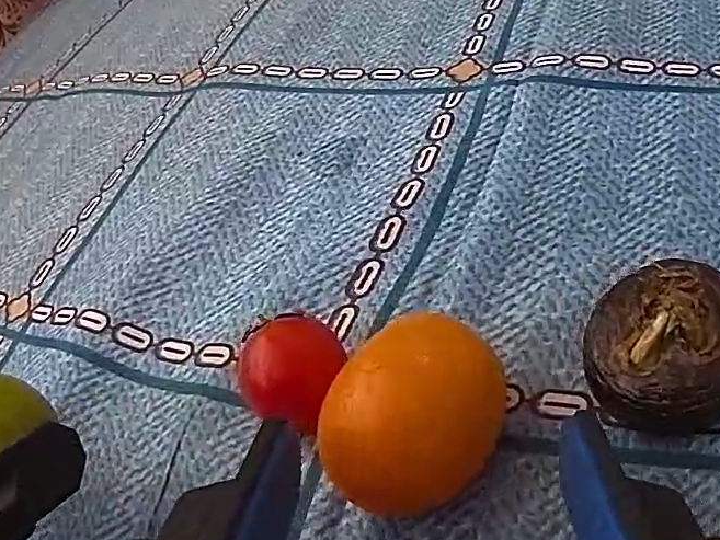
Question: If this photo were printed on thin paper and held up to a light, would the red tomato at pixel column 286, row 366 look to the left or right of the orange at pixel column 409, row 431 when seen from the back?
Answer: right

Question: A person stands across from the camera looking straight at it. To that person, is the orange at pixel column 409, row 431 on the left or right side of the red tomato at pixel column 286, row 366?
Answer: left

